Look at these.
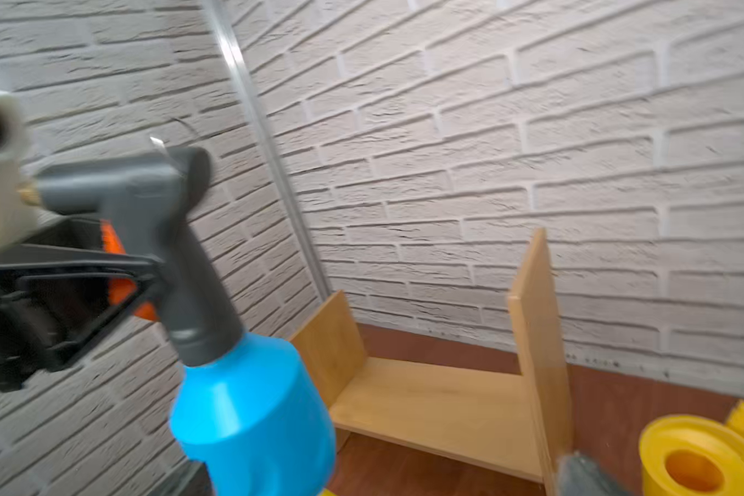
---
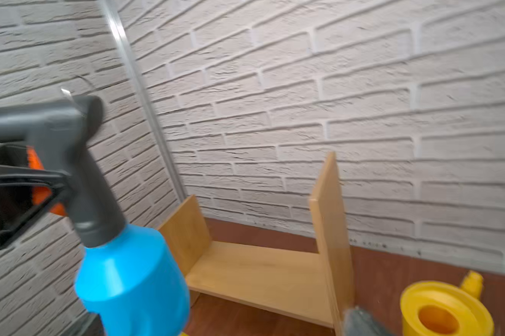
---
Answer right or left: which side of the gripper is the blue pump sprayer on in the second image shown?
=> left
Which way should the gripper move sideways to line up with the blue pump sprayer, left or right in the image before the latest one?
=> left
